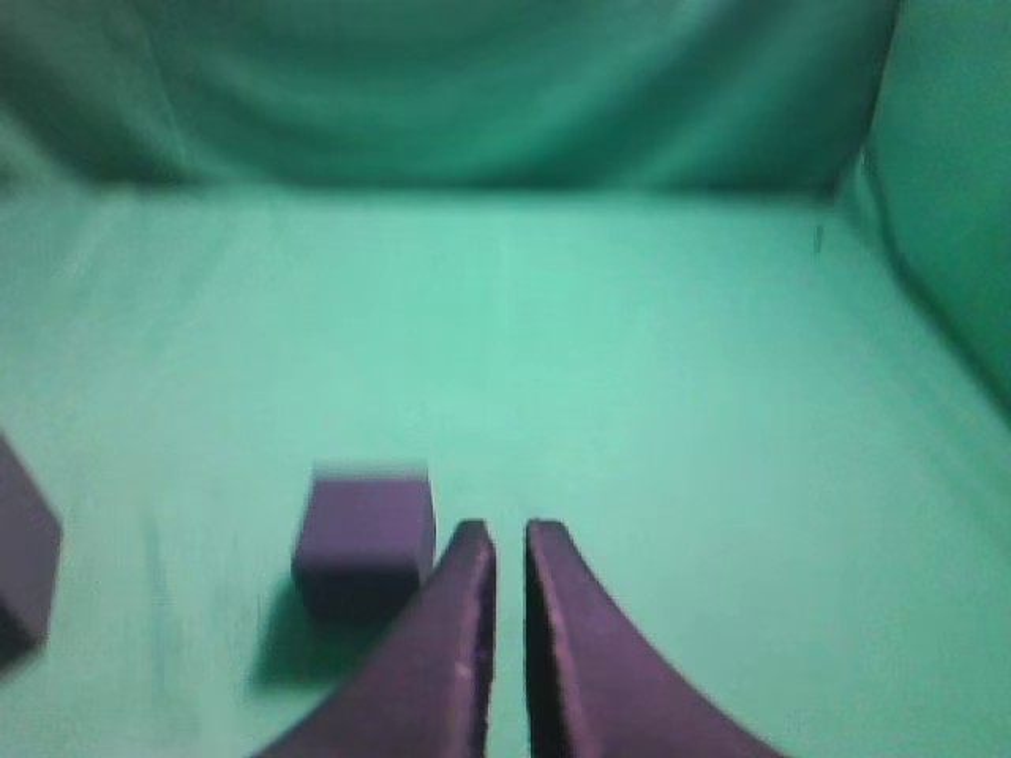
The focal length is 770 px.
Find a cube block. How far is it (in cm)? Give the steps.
Position in the image: (365, 545)
Opposite edges: (361, 474), (366, 623)
Size in pixels = √((366 − 361)² + (623 − 474)²) = 149 px
Physical size ≈ 7.1 cm
Depth = focal length × physical size / size in pixels = 770 × 7.1 / 149 = 36.7 cm
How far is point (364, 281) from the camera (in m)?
0.60
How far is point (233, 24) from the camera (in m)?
0.64
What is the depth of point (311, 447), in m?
0.46
